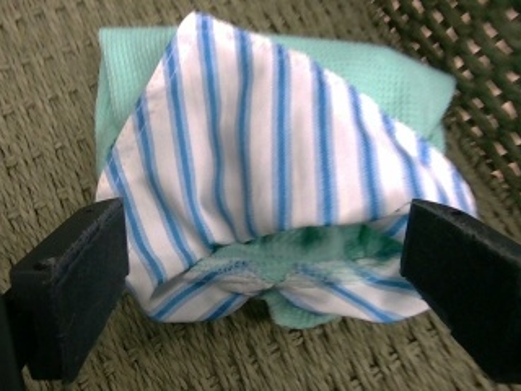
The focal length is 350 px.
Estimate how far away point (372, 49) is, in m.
0.162
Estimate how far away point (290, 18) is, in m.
0.198
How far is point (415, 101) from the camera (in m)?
0.157
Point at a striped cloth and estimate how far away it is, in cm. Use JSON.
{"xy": [259, 153], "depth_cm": 10.6}
